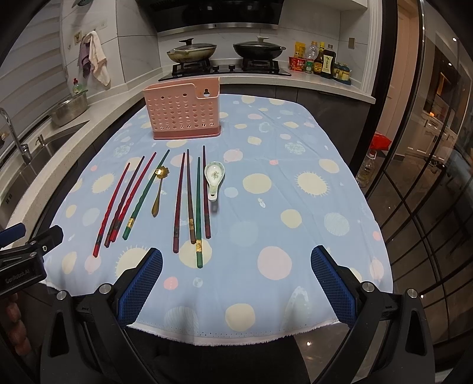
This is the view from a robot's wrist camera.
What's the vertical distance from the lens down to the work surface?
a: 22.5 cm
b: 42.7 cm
a
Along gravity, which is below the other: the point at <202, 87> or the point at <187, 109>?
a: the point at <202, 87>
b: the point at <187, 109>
b
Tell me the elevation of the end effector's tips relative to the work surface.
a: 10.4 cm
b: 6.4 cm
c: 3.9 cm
a
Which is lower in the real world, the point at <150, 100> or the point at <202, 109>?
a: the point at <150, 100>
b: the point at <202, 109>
b
